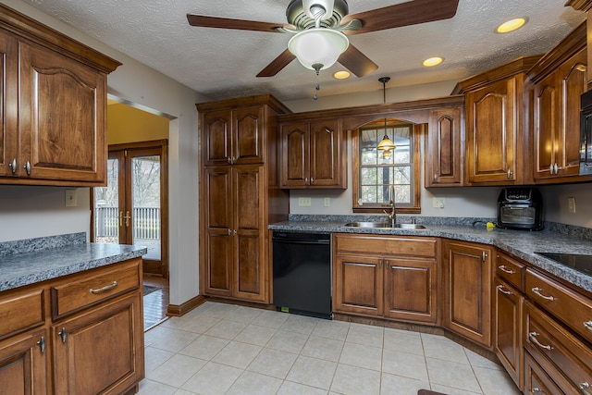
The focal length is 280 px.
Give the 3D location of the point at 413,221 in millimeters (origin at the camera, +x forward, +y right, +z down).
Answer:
(3115, 1302, 268)

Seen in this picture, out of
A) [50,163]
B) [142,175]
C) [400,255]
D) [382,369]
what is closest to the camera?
[50,163]

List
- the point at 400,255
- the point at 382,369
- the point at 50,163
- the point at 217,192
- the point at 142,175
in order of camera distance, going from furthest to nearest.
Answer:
the point at 142,175, the point at 217,192, the point at 400,255, the point at 382,369, the point at 50,163

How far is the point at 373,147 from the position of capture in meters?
3.38

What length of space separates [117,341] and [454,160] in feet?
10.0

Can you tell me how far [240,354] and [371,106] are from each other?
8.70ft

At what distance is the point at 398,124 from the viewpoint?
3250 millimetres

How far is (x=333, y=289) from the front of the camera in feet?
9.32

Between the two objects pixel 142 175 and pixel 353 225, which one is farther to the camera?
pixel 142 175

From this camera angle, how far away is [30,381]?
1.23 metres

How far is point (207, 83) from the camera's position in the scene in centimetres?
309

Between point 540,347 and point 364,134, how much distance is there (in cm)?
252

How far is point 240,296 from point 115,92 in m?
2.32

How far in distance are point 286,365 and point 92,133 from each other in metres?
2.10

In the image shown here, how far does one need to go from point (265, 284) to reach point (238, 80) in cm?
222

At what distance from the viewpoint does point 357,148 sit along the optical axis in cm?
339

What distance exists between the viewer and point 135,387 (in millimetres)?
1807

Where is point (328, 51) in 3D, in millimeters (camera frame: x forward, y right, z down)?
(1380, 162, -721)

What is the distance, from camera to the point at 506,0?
1.74 meters

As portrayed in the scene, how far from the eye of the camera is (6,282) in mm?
1139

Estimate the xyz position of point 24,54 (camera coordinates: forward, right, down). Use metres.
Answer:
(1.45, -1.41, -0.74)

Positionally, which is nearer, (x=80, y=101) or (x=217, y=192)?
(x=80, y=101)

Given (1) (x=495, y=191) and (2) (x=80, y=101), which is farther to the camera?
(1) (x=495, y=191)
